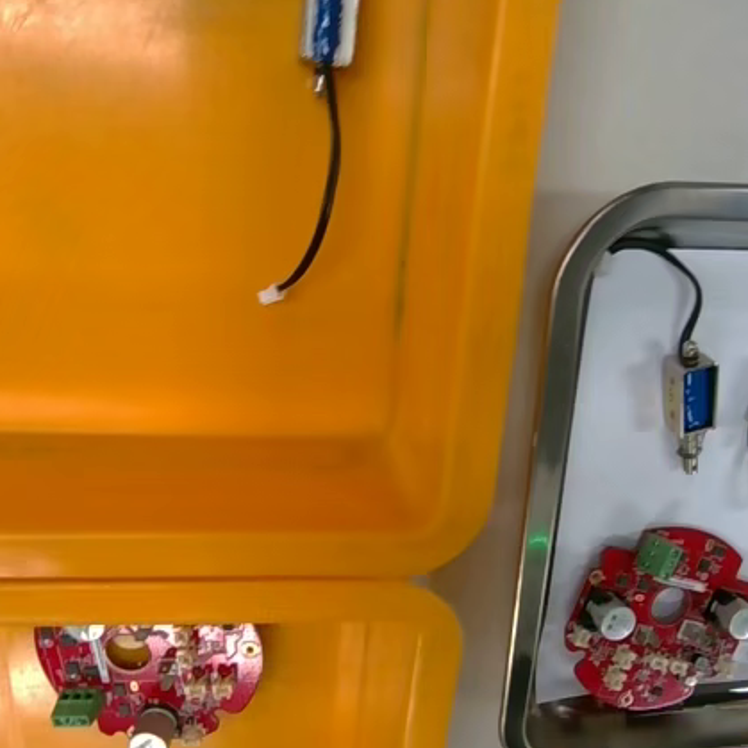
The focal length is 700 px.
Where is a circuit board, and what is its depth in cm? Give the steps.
Position in the image: (661, 657)
Edge pixels: (626, 707), (691, 529)
Apparent size = √((691 - 626)² + (707 - 529)²) = 189 px
Real size ≈ 9.0 cm
Distance = focal length × real size / apparent size = 700 × 9.0 / 189 = 33.3 cm
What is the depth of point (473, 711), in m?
0.334
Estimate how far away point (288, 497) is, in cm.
22.7
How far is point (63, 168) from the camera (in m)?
0.221
